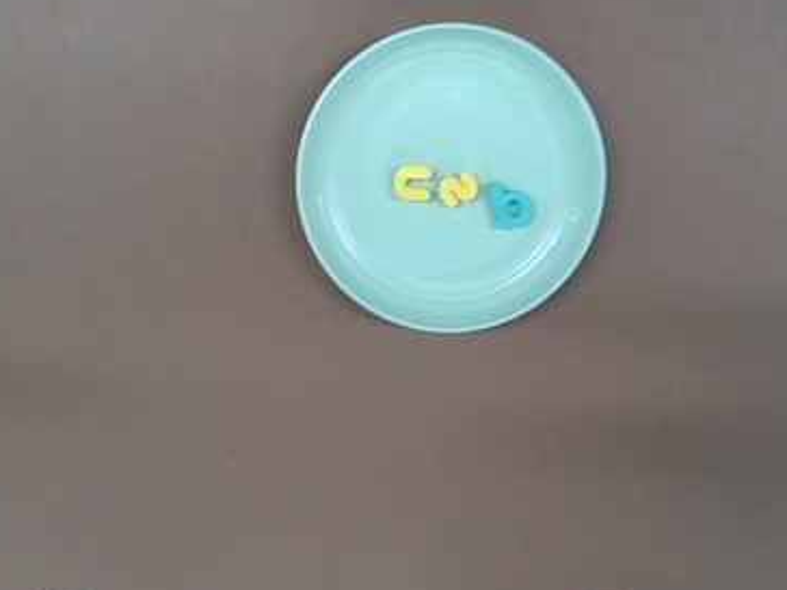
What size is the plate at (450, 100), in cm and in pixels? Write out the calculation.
Actual size ~ 19.9 cm
Edges: (450, 24), (450, 331)
Apparent size = 331 - 24 = 307 px
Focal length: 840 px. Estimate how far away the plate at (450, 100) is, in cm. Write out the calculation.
Distance from the camera = focal length * actual size / apparent size = 840 * 19.9 / 307 = 54.4 cm
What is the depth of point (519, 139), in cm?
55.1
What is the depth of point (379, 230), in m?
0.57
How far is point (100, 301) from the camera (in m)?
0.59
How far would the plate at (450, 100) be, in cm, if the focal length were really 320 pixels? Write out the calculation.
Distance from the camera = focal length * actual size / apparent size = 320 * 19.9 / 307 = 20.7 cm
